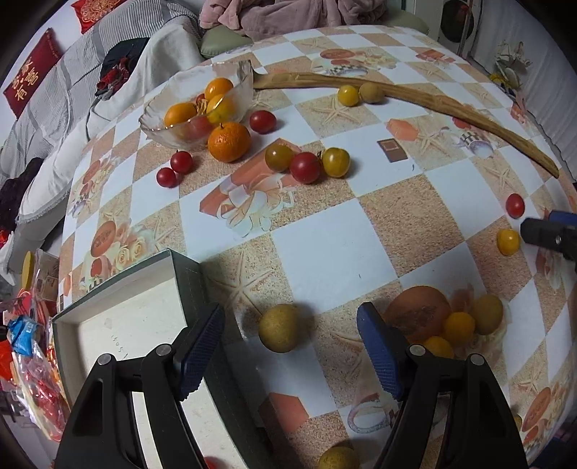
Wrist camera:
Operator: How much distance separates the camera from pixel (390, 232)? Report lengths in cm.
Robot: 14.0 centimeters
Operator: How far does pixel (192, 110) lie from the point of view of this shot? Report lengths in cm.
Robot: 18.8 centimeters
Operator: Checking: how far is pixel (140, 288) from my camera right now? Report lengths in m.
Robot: 0.145 meters
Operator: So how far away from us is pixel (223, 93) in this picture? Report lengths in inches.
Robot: 7.3 inches
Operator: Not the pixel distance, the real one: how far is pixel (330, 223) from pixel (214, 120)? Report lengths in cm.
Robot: 13.5 centimeters
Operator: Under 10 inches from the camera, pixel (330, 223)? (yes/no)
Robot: yes
